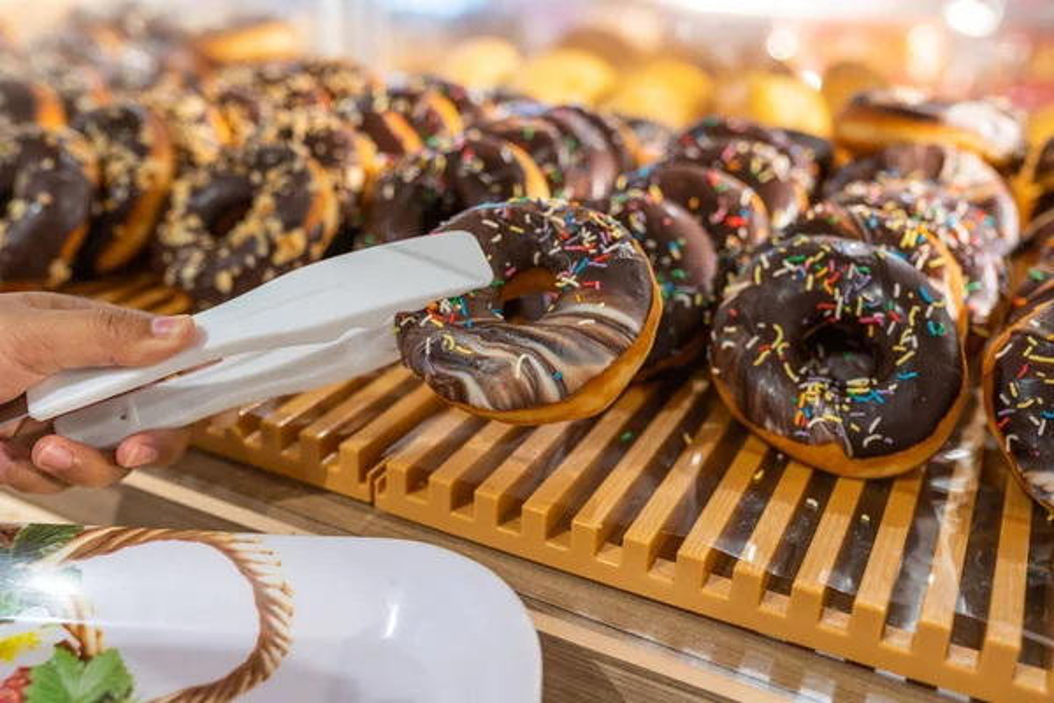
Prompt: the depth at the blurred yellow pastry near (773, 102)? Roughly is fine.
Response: Close to 88 cm.

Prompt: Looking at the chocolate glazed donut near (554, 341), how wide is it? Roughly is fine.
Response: Around 9 cm, I'd say.

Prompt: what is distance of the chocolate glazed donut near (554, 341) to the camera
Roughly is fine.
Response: About 47 cm.

